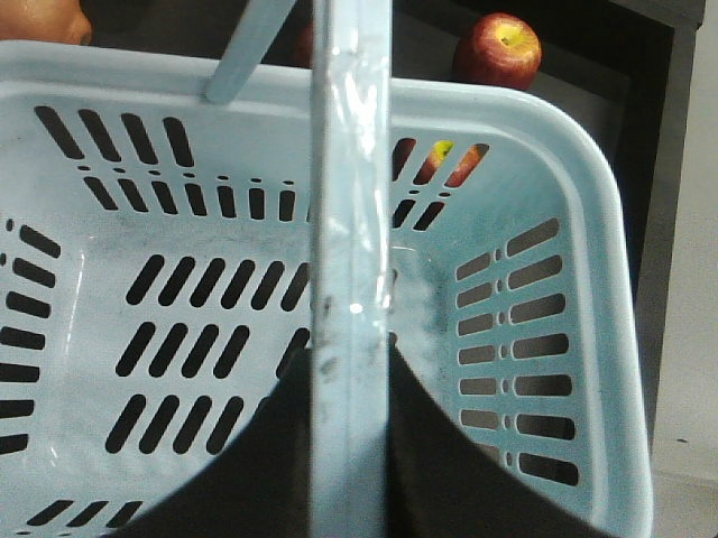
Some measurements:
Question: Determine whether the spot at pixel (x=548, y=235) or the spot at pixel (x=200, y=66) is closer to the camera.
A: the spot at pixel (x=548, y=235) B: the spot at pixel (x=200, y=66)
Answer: B: the spot at pixel (x=200, y=66)

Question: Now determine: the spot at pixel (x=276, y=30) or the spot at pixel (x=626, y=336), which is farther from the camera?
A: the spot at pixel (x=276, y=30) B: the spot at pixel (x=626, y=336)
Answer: B: the spot at pixel (x=626, y=336)

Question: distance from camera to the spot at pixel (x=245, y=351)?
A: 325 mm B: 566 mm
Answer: A: 325 mm

